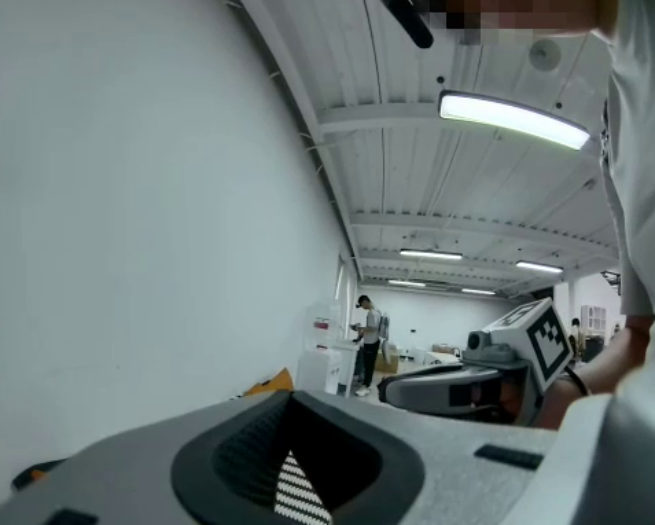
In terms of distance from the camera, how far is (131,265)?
440 mm

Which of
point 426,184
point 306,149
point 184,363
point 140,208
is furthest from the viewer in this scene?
point 426,184

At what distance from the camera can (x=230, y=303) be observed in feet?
2.947

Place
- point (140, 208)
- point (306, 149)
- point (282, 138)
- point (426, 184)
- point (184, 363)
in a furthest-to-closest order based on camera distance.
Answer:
point (426, 184) → point (306, 149) → point (282, 138) → point (184, 363) → point (140, 208)

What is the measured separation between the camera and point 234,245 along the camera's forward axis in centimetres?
92.7

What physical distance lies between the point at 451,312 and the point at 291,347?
5.045m

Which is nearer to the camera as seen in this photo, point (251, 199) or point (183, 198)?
point (183, 198)

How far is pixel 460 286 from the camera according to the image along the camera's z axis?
16.555 feet

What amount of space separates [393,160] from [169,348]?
2.410 meters

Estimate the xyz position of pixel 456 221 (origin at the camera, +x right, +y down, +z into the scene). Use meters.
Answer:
(1.898, -0.623, 2.909)

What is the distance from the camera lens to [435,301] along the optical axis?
207.56 inches

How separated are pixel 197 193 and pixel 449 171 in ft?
7.772

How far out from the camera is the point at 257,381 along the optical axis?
110.6cm

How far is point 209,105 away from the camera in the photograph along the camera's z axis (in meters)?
0.685

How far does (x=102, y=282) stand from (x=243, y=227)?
703 mm

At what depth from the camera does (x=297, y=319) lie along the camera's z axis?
1766 millimetres

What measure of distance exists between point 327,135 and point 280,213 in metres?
1.017

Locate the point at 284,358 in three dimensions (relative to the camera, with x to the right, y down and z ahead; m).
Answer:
(-0.326, 0.762, 1.510)

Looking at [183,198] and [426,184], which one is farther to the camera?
[426,184]

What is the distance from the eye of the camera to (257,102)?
1.019 m

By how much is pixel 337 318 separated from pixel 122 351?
1.715 metres

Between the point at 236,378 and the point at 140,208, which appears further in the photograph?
the point at 236,378

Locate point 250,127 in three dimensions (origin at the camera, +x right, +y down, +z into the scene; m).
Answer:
(-0.384, -0.747, 0.988)
